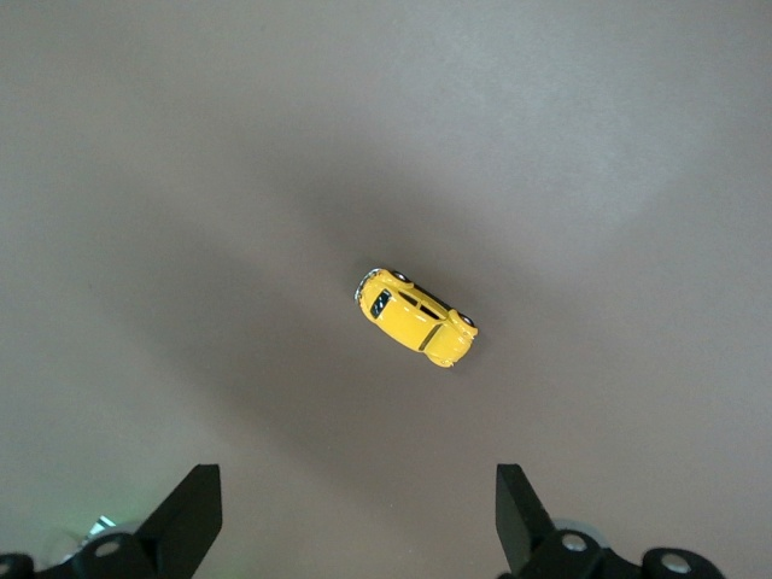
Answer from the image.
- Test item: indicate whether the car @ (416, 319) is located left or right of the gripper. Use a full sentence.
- In this image, the car @ (416, 319) sits on the gripper's right.
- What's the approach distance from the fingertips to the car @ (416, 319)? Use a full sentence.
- The along-axis distance from the fingertips to the car @ (416, 319) works out to 0.221 m.
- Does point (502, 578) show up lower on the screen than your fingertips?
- Yes.
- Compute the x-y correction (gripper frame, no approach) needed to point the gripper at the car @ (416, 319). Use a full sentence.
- In the end effector's frame, pointing the fingers straight at the car @ (416, 319) calls for a shift of 0.032 m right and 0.023 m up.
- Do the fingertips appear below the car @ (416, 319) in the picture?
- Yes.
